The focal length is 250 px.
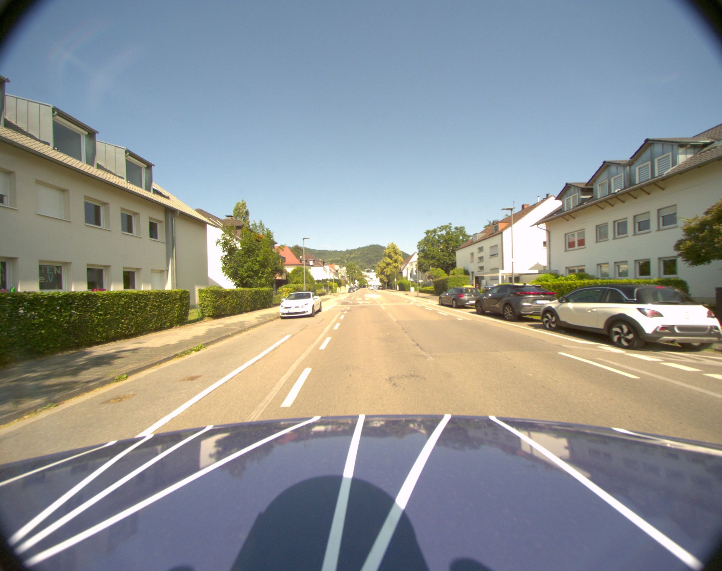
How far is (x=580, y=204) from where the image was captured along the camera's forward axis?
59.4 ft

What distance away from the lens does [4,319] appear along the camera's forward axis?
5.20m

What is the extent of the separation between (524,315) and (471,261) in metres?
30.0

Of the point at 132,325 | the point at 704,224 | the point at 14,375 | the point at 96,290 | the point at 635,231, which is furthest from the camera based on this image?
the point at 635,231

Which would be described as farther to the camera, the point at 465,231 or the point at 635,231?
the point at 465,231

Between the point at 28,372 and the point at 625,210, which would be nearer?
the point at 28,372

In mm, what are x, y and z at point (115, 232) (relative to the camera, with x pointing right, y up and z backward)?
(-12195, 2744, -12526)

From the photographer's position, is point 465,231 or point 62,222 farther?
point 465,231

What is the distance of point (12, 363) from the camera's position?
5.36 metres

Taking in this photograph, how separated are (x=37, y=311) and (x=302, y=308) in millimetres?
8273

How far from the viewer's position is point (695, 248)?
31.7 feet

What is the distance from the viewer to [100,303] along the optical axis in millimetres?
7074

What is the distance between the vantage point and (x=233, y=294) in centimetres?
1391

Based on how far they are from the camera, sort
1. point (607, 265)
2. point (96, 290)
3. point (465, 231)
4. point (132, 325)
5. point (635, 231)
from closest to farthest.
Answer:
point (132, 325) < point (96, 290) < point (635, 231) < point (607, 265) < point (465, 231)

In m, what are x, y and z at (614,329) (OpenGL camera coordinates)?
(6.01, -0.98, -6.04)

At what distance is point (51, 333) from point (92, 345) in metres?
1.06

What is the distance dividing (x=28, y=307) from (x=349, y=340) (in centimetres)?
740

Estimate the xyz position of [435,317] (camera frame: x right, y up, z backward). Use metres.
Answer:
(3.26, -1.31, -11.26)

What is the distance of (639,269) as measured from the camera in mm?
15555

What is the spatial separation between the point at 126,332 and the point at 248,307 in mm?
7783

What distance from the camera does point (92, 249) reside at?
1145 cm

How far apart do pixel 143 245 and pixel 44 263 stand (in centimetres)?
461

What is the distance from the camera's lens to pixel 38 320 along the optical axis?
18.9 ft
